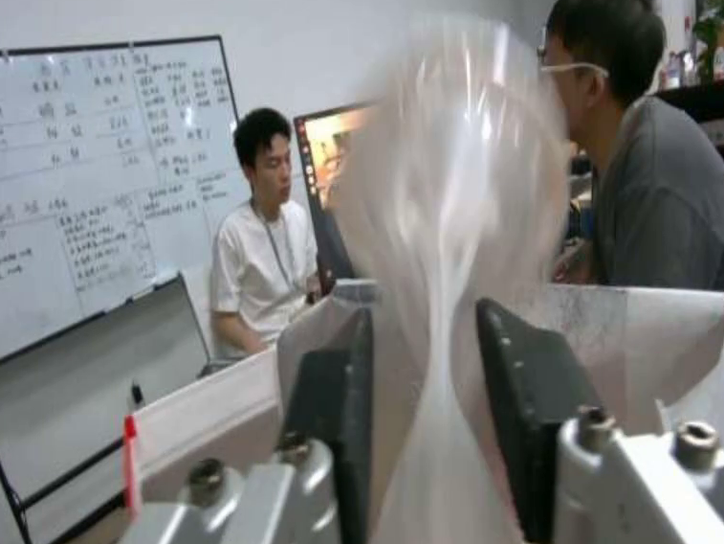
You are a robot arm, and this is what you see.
Q1. Which is closer to where the photo was taken from, pixel [608, 40] or pixel [123, 233]?
A. pixel [123, 233] B. pixel [608, 40]
A1. B. pixel [608, 40]

Q2. Which is closer to where the photo was taken from, pixel [48, 477] or pixel [227, 125]?
A. pixel [48, 477] B. pixel [227, 125]
A2. A. pixel [48, 477]

Q3. Which is closer to where the photo was taken from, pixel [642, 265] or pixel [82, 231]?
A. pixel [82, 231] B. pixel [642, 265]
A3. B. pixel [642, 265]

